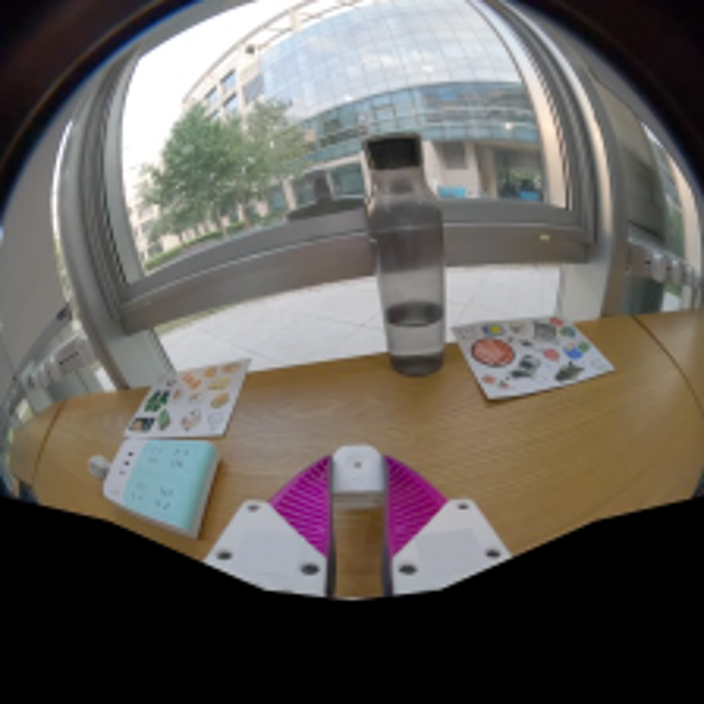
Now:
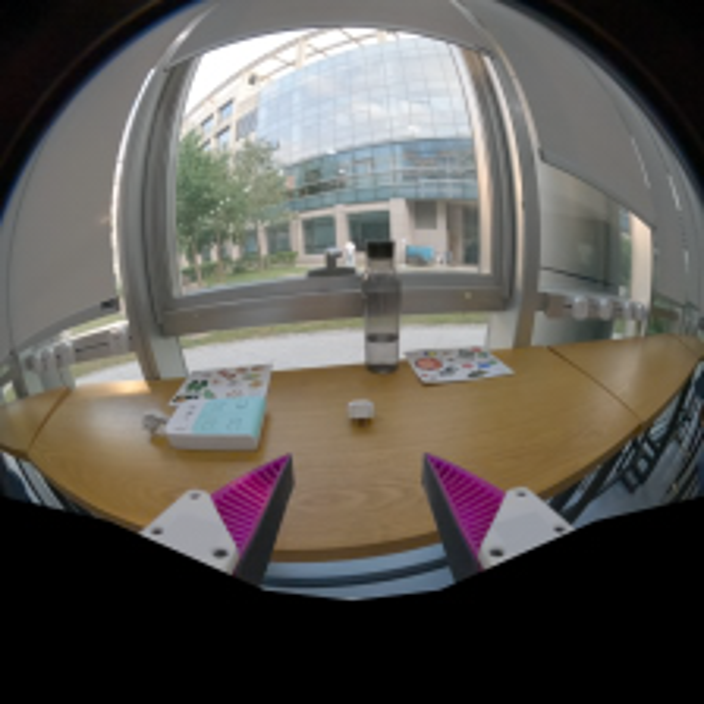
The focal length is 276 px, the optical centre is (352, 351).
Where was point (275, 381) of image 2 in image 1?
[246, 395]
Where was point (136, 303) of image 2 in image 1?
[86, 304]
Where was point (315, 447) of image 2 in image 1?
hidden
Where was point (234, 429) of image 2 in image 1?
[161, 507]
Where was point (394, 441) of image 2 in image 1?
hidden
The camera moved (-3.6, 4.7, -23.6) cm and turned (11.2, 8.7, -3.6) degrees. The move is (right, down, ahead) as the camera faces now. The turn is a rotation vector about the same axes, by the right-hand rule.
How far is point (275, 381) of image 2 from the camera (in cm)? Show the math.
In image 1: (246, 395)
Lens distortion: small
Corrected for the turn = (246, 395) rotated by (-11.2, -8.7, 3.6) degrees = (182, 450)
Parallax in x = 182 - 275 = -93 px
Pixels from centre = 182 - 352 = -170 px
Depth = (focal length · move right - pixels from centre · move ahead) / parallax = (276 · (-3.6) - (-170) · (-23.6)) / (-93) = (-993.6 - 4012) / (-93) = -5005.6 / (-93) = 53.8 cm
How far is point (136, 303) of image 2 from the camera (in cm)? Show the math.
In image 1: (86, 304)
Lens distortion: too large to triangulate
Depth by eye ≈ 48.1 cm
